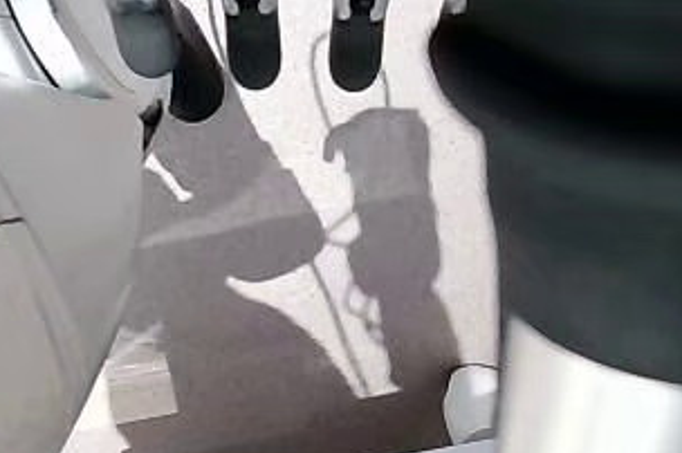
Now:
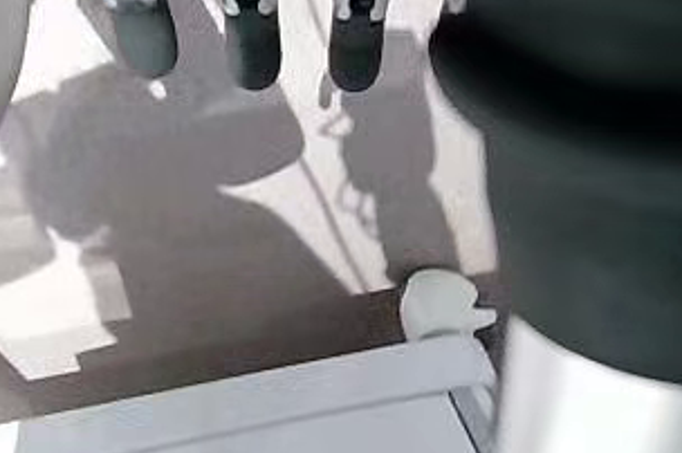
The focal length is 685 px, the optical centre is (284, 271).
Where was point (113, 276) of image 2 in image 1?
[161, 376]
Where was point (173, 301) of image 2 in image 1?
[218, 400]
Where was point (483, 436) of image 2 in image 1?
out of view
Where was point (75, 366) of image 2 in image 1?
out of view
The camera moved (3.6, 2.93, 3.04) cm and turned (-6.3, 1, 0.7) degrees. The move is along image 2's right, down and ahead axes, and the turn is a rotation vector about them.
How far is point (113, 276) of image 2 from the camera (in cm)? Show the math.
Same point in image 1: (161, 376)
Lens distortion: small
With the camera's turn undone = (161, 376) rotated by (6.3, -1, -0.7) degrees = (151, 302)
Shift in x = 151 - 113 = 38 px
Pixels from centre = 151 - 284 = -133 px
Depth = (focal length * move right - pixels from centre * move ahead) / shift = (685 * 3.6 - (-133) * 3.04) / 38 = (2466 - (-404.32)) / 38 = 2870.32 / 38 = 75.5 cm
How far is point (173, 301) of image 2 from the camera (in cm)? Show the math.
Same point in image 1: (218, 400)
Lens distortion: small
With the camera's turn undone = (218, 400) rotated by (6.3, -1, -0.7) degrees = (208, 324)
Shift in x = 208 - 173 = 35 px
Pixels from centre = 208 - 284 = -76 px
Depth = (focal length * move right - pixels from centre * move ahead) / shift = (685 * 3.6 - (-76) * 3.04) / 35 = (2466 - (-231.04)) / 35 = 2697.04 / 35 = 77.1 cm
